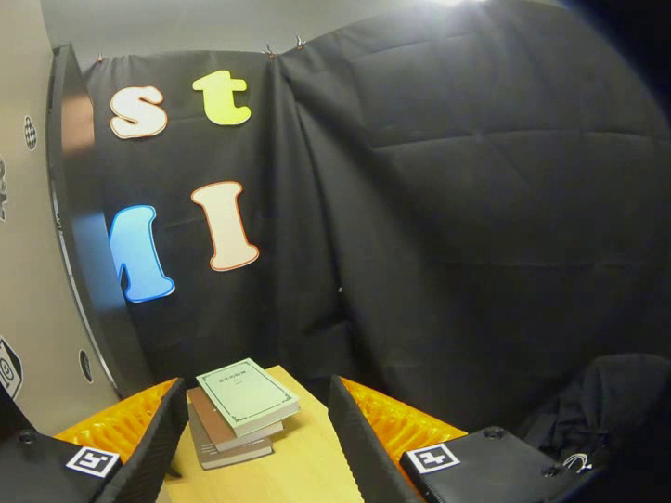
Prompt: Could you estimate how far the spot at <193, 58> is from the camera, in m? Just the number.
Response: 0.823

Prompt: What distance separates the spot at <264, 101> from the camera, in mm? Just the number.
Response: 964

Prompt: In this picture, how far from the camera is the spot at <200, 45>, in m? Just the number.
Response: 0.858

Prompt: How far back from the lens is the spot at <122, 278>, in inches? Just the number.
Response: 24.9

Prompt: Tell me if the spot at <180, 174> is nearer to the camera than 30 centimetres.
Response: no

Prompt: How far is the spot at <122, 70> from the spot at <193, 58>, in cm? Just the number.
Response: 29.5

